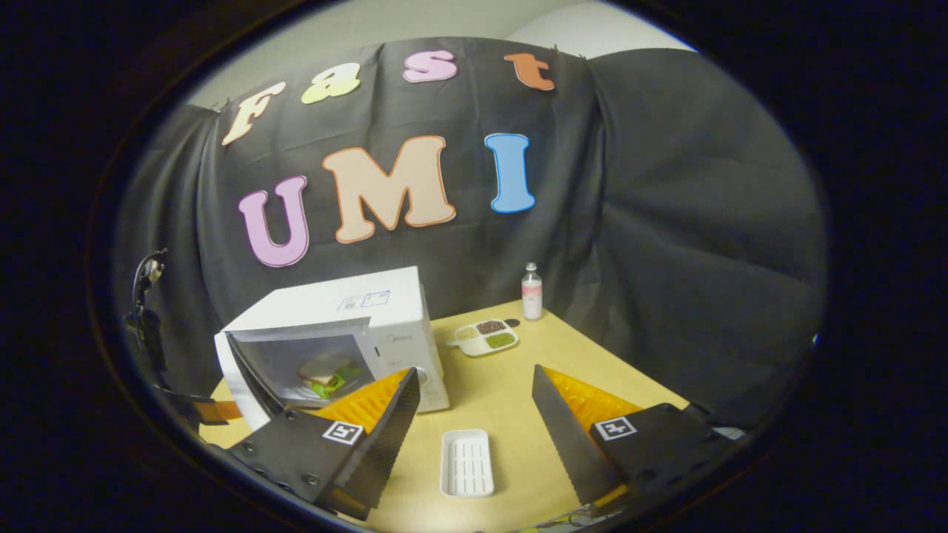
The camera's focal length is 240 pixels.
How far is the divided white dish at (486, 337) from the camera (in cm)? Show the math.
Actual size: about 16.8 cm
Edge pixels: (454, 345), (513, 330)
Size in the image = sqrt((513 - 454)^2 + (345 - 330)^2) = 61 px
Distance from the camera = focal length * actual size / size in the image = 240 * 16.8 / 61 = 66.1 cm
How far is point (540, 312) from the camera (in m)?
0.688
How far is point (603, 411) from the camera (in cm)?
7.8
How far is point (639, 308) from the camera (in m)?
0.781
